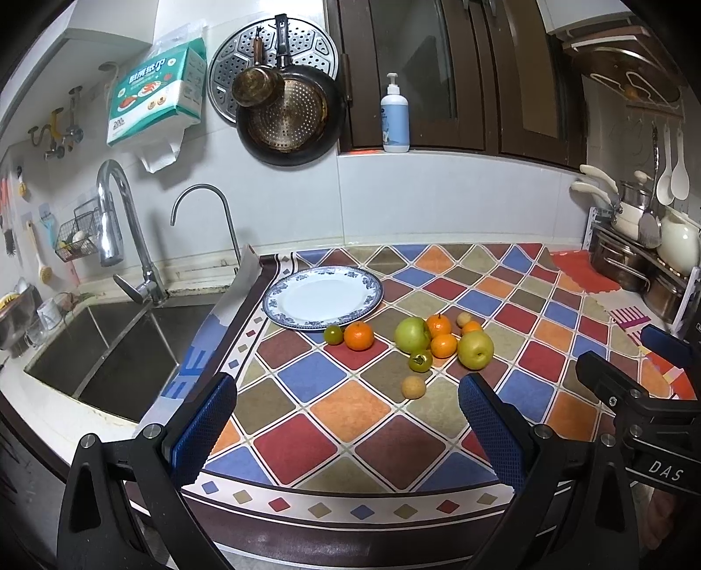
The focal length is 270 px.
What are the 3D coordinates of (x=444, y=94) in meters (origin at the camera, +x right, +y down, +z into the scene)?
(0.239, -0.499, 0.488)

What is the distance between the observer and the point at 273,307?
47.0 cm

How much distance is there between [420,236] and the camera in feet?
1.983

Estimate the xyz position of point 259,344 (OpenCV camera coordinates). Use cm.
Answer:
(-13.8, 7.3, 40.0)

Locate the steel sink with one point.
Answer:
(109,346)

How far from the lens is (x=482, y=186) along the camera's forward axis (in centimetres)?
53.6

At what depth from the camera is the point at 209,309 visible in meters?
0.541

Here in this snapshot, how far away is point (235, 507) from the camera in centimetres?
18.1

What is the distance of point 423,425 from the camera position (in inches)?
10.19

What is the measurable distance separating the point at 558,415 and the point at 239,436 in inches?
14.84

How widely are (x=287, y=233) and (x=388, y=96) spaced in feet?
1.285

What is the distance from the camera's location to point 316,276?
568 mm

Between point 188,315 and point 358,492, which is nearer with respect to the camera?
point 358,492

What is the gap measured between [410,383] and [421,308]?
0.615 ft

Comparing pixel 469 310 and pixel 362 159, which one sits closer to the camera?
pixel 469 310

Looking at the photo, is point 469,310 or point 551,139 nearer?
point 469,310

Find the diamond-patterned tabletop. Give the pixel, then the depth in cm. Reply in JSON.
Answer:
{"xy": [350, 407], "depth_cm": 29.0}

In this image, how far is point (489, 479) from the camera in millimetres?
188

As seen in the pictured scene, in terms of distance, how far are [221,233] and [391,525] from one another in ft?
2.177

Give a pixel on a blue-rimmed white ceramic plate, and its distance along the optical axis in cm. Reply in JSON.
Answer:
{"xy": [323, 297], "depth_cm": 50.2}
